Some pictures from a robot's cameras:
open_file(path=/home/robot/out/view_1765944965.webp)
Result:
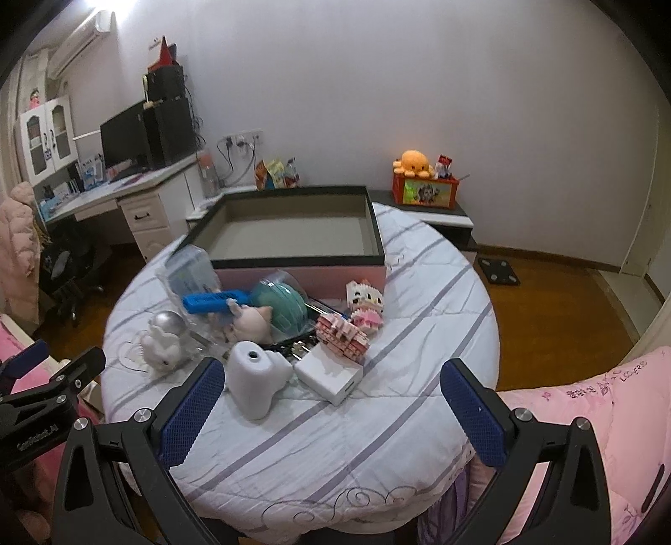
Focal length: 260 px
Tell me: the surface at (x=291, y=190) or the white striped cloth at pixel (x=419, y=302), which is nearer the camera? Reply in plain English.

The closer one is the white striped cloth at pixel (x=419, y=302).

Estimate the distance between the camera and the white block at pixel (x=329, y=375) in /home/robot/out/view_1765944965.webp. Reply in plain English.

Approximately 21.1 centimeters.

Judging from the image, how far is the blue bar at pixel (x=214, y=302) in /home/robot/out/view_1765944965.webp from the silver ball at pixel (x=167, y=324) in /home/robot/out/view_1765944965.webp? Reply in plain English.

Best guess: 6.1 centimeters.

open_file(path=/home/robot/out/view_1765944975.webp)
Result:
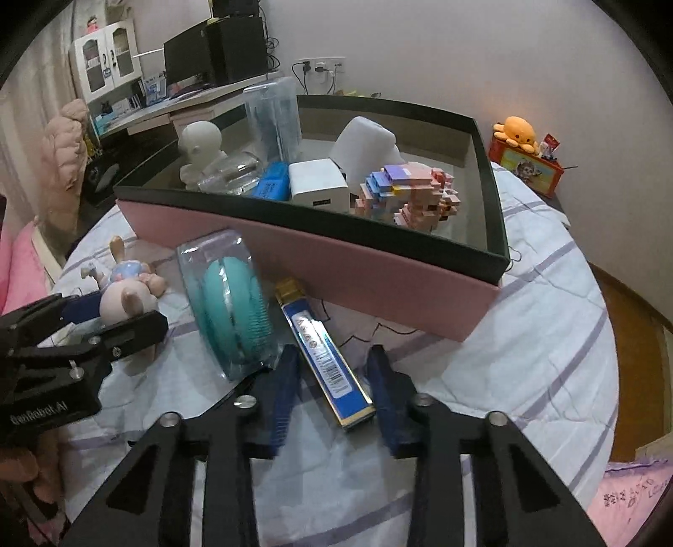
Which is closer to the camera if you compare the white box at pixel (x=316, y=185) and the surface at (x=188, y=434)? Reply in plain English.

The surface at (x=188, y=434), it seems.

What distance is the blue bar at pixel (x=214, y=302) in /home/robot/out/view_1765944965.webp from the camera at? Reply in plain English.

About 23.8 centimeters.

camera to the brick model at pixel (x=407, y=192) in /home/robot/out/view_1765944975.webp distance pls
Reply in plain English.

I'd say 12.1 centimeters.

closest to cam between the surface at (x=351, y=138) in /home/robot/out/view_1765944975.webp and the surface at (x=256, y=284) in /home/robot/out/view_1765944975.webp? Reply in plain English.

It looks like the surface at (x=256, y=284) in /home/robot/out/view_1765944975.webp is nearer.

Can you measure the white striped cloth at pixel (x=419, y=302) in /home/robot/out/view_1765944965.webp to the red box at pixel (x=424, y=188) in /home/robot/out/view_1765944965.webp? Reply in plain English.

106.0 centimeters

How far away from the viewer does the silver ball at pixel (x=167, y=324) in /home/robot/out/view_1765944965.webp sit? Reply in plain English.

23.1 centimeters from the camera.

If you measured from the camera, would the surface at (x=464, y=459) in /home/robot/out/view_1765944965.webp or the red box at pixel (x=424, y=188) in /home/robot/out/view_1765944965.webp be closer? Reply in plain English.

Should be the surface at (x=464, y=459) in /home/robot/out/view_1765944965.webp.

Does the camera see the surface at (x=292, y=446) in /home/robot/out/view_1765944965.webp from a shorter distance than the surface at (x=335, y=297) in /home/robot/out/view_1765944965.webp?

yes

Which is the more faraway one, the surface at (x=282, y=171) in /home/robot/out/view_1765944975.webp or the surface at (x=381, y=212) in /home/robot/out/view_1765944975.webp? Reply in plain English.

My answer is the surface at (x=282, y=171) in /home/robot/out/view_1765944975.webp.

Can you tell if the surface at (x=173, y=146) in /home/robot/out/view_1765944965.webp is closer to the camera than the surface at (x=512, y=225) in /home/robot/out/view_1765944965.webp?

yes

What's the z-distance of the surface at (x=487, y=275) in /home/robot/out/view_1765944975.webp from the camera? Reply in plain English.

It's roughly 8.6 centimeters from the lens.

